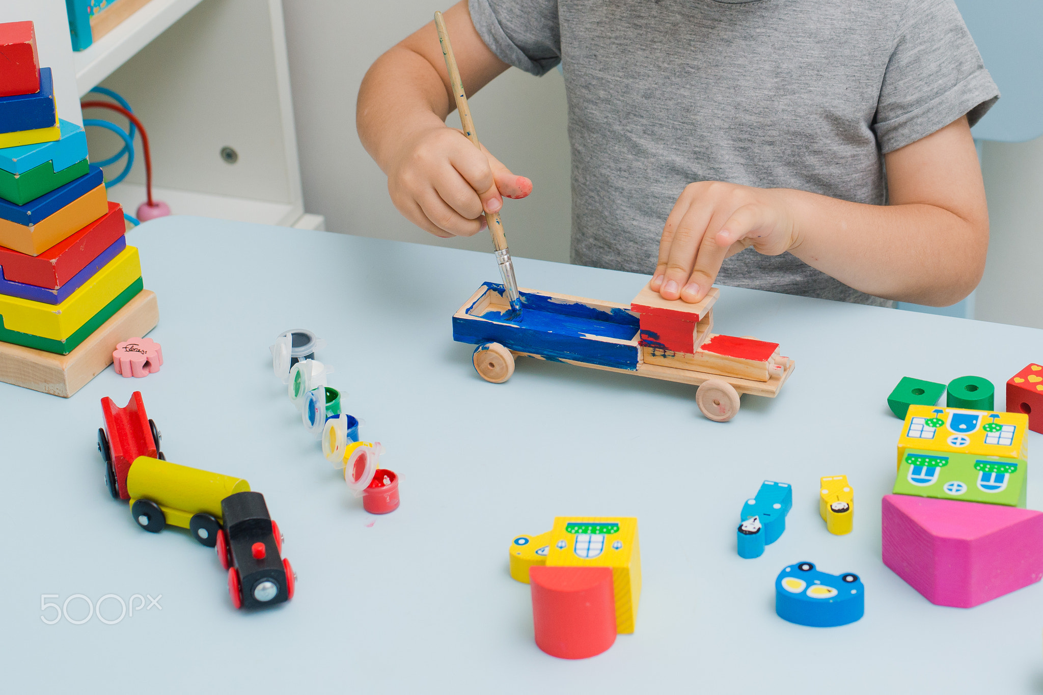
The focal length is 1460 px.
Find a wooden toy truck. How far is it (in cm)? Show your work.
Position in the image: (622, 342)
Edge pixels: (453, 317), (794, 367)
Size in pixels = √((794 - 453)² + (367 - 317)²) = 345 px
Real size ≈ 21.5 cm
Depth = focal length × real size / size in pixels = 1460 × 21.5 / 345 = 91.0 cm
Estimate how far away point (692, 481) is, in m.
0.832
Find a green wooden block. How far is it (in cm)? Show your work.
Position in the image: (963, 477)
Edge pixels: (898, 471), (1027, 485)
Size in pixels = √((1027 - 898)² + (485 - 471)²) = 130 px
Real size ≈ 6.8 cm
Depth = focal length × real size / size in pixels = 1460 × 6.8 / 130 = 76.4 cm
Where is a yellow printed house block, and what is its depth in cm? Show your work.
Position in the image: (964, 455)
Edge pixels: (898, 449), (1027, 461)
Size in pixels = √((1027 - 898)² + (461 - 449)²) = 130 px
Real size ≈ 6.9 cm
Depth = focal length × real size / size in pixels = 1460 × 6.9 / 130 = 77.5 cm
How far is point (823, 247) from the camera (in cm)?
101.4
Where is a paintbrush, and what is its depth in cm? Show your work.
Position in the image: (472, 139)
Edge pixels: (437, 11), (518, 316)
Size in pixels = √((518 - 437)² + (316 - 11)²) = 316 px
Real size ≈ 20.8 cm
Depth = focal length × real size / size in pixels = 1460 × 20.8 / 316 = 96.1 cm
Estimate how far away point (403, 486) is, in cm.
83.4
